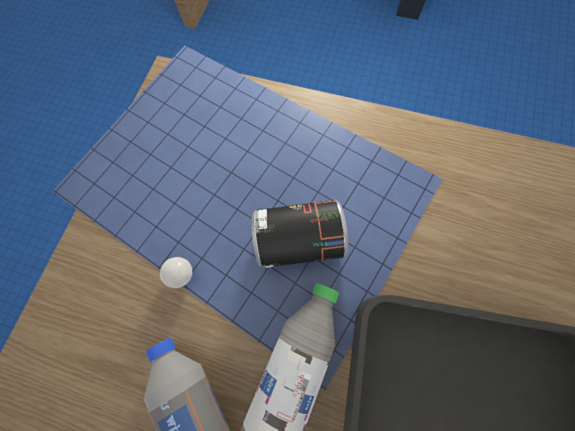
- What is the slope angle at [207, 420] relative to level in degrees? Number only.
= 53
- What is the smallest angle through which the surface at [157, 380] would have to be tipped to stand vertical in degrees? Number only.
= 54
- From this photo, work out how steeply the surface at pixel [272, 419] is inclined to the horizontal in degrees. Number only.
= 9
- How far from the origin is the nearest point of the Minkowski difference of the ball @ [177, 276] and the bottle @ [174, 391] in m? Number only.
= 0.059
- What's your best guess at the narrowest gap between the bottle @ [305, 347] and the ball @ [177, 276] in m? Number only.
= 0.136
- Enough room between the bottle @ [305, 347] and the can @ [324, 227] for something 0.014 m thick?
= yes
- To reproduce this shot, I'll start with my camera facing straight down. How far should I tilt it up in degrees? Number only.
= 17
